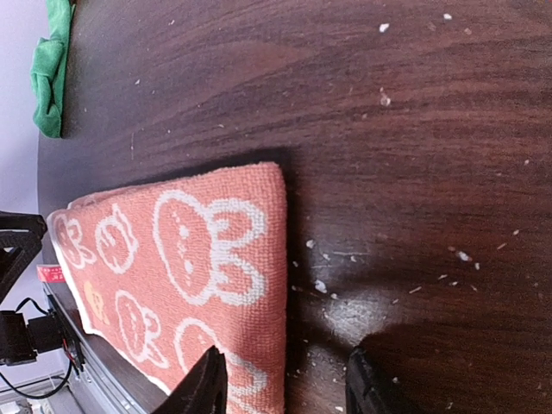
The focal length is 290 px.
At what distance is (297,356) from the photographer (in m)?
0.108

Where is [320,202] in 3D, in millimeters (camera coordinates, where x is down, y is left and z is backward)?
(-1, -14, -98)

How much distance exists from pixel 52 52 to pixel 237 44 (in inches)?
14.75

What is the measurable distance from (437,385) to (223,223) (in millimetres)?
94

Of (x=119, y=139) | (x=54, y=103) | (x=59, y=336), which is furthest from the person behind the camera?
(x=59, y=336)

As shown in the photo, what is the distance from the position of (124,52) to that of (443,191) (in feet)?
0.759

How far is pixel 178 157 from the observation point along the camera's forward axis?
14.3 centimetres

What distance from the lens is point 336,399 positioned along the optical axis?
0.098m

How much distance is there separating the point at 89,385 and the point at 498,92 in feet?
1.940

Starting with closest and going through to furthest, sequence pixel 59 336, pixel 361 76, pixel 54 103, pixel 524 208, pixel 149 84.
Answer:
pixel 524 208 → pixel 361 76 → pixel 149 84 → pixel 54 103 → pixel 59 336

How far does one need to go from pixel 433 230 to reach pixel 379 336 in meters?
0.040

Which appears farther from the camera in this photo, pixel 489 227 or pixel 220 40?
pixel 220 40

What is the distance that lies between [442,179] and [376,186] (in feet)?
0.068

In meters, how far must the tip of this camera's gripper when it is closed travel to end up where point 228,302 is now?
0.030

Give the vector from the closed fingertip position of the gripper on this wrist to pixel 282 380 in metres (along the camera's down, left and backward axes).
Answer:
(0.016, 0.001, -0.011)

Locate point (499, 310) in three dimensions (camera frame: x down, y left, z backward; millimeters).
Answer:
(31, -64, -65)

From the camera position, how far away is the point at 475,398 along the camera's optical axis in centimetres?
6.7

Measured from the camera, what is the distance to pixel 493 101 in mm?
63

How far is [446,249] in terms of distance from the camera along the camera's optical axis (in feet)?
0.246

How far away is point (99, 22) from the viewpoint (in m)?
0.230

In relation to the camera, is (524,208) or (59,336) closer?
(524,208)

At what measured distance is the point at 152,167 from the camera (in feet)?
0.523

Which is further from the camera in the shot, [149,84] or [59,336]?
[59,336]

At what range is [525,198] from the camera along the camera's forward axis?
0.060 m

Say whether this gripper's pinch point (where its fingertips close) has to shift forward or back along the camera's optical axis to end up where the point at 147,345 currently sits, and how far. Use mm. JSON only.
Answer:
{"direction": "forward", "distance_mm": 60}

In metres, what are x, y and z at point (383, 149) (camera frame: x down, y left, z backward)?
(-0.017, -0.031, -0.084)

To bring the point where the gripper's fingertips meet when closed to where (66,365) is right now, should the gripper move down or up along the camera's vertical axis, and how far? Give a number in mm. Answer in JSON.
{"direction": "down", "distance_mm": 314}
